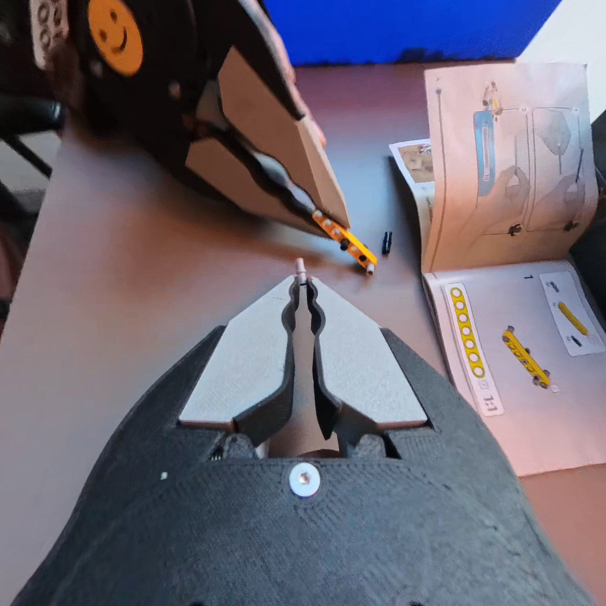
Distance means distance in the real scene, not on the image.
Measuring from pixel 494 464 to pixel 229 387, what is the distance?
66 millimetres

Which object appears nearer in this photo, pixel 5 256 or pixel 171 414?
pixel 171 414

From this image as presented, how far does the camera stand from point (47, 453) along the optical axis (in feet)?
0.450

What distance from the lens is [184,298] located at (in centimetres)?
16.9

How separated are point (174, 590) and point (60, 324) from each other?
185 millimetres

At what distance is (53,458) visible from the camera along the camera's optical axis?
13.7 cm

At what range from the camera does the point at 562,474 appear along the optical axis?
136 millimetres

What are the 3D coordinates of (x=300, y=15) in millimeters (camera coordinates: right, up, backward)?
(-2, 230, -207)

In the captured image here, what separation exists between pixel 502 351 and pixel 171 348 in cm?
20.1

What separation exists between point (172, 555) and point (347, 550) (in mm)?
28

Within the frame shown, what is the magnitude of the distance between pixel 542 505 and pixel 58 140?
1.779 metres

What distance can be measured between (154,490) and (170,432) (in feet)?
0.049

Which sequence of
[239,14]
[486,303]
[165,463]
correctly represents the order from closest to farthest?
[165,463], [239,14], [486,303]

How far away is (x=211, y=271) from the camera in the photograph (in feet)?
0.576

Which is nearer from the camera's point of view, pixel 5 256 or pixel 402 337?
pixel 402 337

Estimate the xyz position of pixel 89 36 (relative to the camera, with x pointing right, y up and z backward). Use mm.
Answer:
(-100, 124, -120)

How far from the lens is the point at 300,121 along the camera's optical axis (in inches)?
4.97

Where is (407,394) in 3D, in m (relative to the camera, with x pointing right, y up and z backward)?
(0.029, -0.026, -0.071)

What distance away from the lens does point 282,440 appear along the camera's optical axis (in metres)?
0.141

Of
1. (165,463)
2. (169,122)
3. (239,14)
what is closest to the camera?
(165,463)

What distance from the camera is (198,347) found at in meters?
0.086

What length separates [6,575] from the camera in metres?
0.120

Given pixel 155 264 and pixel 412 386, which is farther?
pixel 155 264
